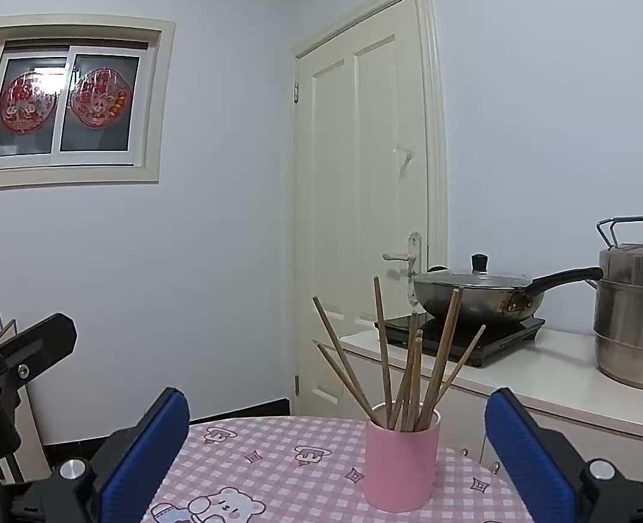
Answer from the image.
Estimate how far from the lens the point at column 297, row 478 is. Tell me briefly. It's about 0.4 m away.
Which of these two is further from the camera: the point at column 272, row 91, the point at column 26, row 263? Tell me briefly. My answer is the point at column 272, row 91.
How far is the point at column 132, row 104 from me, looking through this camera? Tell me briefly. Somewhere near 1.6 m.
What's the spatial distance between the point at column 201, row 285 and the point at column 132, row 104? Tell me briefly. Just about 1.0 m.
